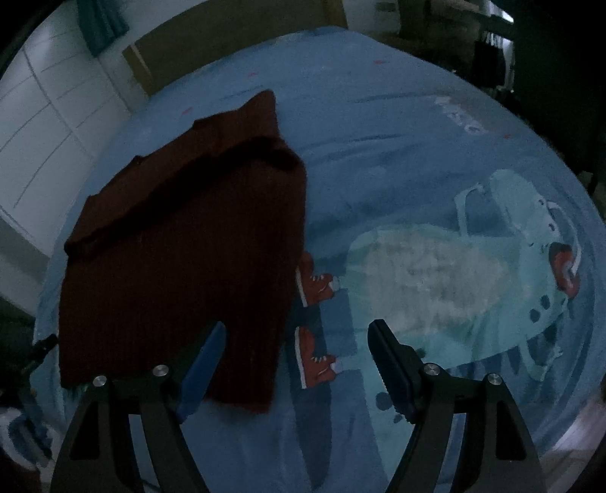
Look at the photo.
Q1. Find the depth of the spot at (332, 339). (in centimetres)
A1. From the lens, the spot at (332, 339) is about 16.0 centimetres away.

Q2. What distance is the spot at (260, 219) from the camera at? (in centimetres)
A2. The camera sees the spot at (260, 219) at a depth of 20.8 centimetres.

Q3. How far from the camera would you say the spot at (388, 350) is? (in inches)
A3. Measured from the camera, the spot at (388, 350) is 3.4 inches away.

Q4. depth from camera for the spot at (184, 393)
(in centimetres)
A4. The spot at (184, 393) sits 6.5 centimetres from the camera.

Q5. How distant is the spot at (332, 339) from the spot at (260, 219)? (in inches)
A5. As the crow flies, the spot at (260, 219) to the spot at (332, 339) is 4.7 inches.

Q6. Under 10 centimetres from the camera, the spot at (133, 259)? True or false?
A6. False.

